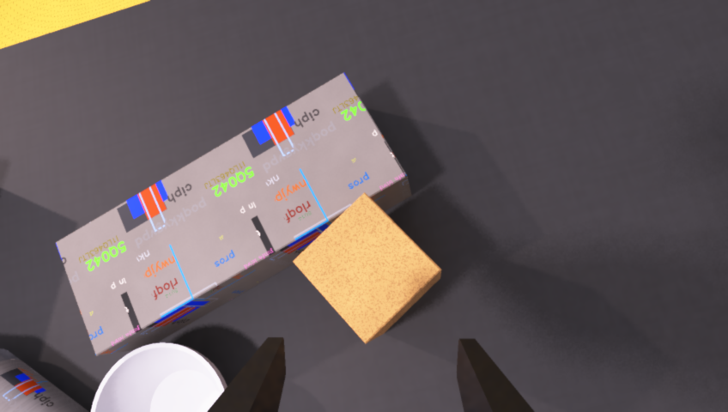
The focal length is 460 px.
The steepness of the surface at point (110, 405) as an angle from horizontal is 68°.
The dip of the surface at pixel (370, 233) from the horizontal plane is 0°.
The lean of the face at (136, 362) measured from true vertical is 21°.
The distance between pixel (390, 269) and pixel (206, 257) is 13 centimetres.
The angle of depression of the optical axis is 75°.
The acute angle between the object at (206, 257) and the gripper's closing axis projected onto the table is 29°.
